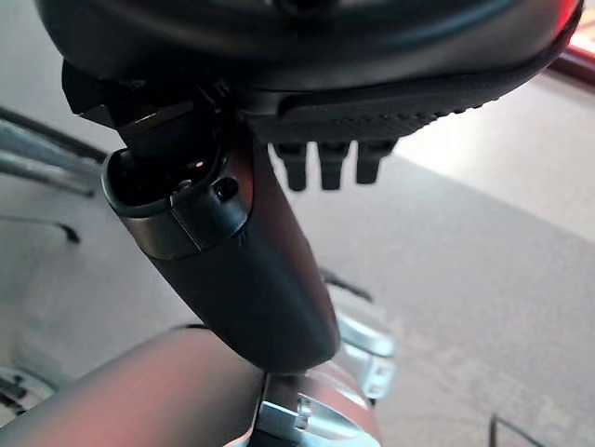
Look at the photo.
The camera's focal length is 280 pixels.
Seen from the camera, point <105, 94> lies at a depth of 5.1 centimeters.
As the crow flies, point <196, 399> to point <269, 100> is 14.3 centimeters.
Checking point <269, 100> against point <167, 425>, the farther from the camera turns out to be point <167, 425>.
